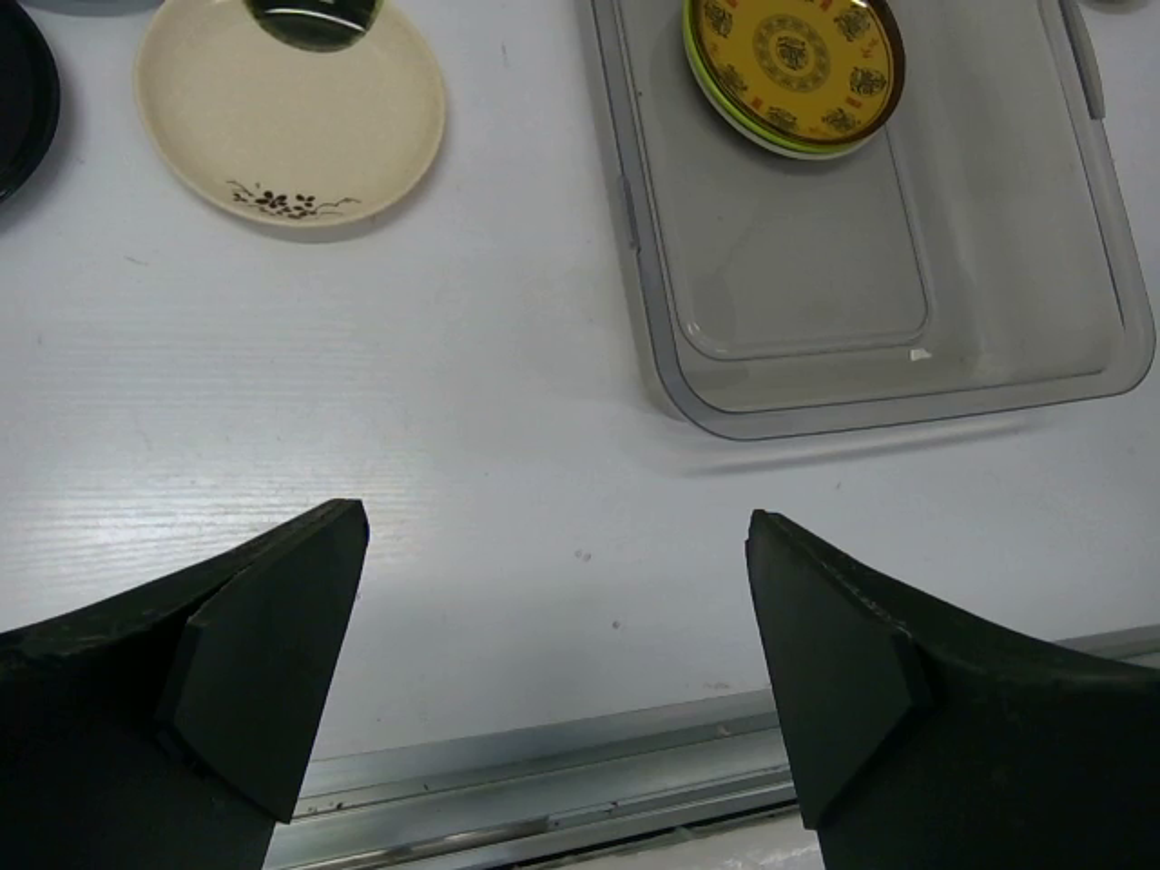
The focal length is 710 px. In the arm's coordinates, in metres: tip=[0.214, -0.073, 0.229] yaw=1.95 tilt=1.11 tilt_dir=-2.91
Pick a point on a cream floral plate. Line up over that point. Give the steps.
Cream floral plate: pixel (292, 136)
Where the gripper would land: (448, 561)
Error right in the picture ≈ -0.092 m
Error up in the picture ≈ 0.218 m
Picture right, in the arm's axes = (cos(yaw), sin(yaw)) = (cos(1.95), sin(1.95)) = (-0.370, 0.929)
Picture up, in the arm's axes = (-sin(yaw), cos(yaw)) = (-0.929, -0.370)
Move = error right × picture right + error up × picture up = -0.092 × (-0.370, 0.929) + 0.218 × (-0.929, -0.370) = (-0.168, -0.166) m
Goal = tip + move = (0.214, -0.073) + (-0.168, -0.166) = (0.046, -0.239) m
Distance to move = √((-0.168)² + (-0.166)²) = 0.236 m
Lined up before the move (within 0.02 m)? 0.236 ≥ 0.02, so no
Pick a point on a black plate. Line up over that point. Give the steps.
Black plate: pixel (29, 82)
Where the gripper would land: (448, 561)
Error right in the picture ≈ -0.207 m
Error up in the picture ≈ 0.219 m
Picture right, in the arm's axes = (cos(yaw), sin(yaw)) = (cos(1.95), sin(1.95)) = (-0.370, 0.929)
Picture up, in the arm's axes = (-sin(yaw), cos(yaw)) = (-0.929, -0.370)
Move = error right × picture right + error up × picture up = -0.207 × (-0.370, 0.929) + 0.219 × (-0.929, -0.370) = (-0.127, -0.273) m
Goal = tip + move = (0.214, -0.073) + (-0.127, -0.273) = (0.087, -0.346) m
Distance to move = √((-0.127)² + (-0.273)²) = 0.301 m
Lined up before the move (within 0.02 m)? 0.301 ≥ 0.02, so no
